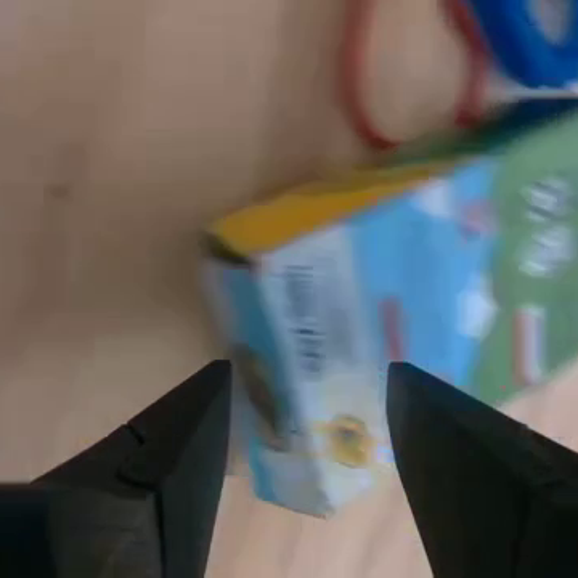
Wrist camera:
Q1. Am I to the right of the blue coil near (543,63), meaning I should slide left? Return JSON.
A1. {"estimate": false}

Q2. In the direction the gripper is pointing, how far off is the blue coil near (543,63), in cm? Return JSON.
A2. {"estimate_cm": 5}

